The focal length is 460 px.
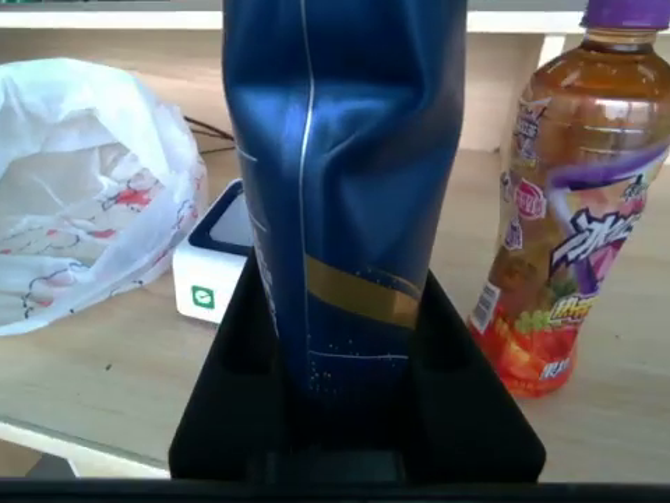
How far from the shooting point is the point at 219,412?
70 millimetres

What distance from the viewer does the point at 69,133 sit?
0.52 m

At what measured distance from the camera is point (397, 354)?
7.8cm

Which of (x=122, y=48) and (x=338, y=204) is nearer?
(x=338, y=204)

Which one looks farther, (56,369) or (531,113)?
(56,369)

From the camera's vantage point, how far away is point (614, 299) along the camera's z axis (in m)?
0.37

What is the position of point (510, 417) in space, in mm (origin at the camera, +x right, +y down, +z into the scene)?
(27, 25, 73)

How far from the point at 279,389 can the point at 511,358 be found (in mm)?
228

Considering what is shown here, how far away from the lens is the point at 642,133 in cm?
19.2

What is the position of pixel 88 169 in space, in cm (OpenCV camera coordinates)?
(-29.4, -9.7, 53.1)

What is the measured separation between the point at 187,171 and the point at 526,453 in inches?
16.13

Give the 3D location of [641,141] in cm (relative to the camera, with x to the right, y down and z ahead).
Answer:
(12.0, -4.3, 19.3)

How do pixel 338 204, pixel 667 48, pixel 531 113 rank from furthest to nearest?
pixel 667 48 → pixel 531 113 → pixel 338 204

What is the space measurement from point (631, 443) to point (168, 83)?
66.6 cm

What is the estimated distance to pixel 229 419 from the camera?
69mm

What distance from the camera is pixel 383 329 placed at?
0.239 feet

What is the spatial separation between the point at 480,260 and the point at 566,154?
0.21 meters

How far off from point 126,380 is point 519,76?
1.640 feet

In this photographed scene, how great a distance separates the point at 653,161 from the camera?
0.20 metres

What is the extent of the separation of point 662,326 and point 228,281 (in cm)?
30.9

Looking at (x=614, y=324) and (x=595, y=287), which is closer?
(x=595, y=287)

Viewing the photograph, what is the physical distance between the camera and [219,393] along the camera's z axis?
73 millimetres

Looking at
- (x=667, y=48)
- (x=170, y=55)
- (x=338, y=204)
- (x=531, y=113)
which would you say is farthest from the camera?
(x=170, y=55)
